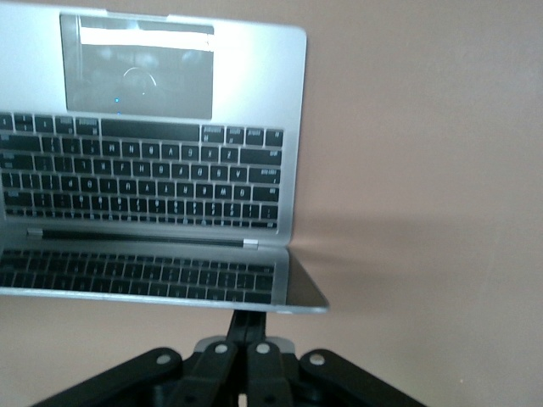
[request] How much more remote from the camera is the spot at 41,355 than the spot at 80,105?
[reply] The spot at 41,355 sits 70 mm further back.
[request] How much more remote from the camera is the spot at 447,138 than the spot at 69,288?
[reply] The spot at 447,138 sits 94 mm further back.
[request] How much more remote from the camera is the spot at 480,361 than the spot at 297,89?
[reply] The spot at 480,361 sits 89 mm further back.
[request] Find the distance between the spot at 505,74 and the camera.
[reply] That's 323 mm.
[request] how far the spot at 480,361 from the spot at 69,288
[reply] I'd say 455 mm.
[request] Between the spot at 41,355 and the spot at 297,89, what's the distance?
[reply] 412 mm
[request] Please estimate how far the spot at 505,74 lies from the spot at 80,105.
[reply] I'd say 415 mm.
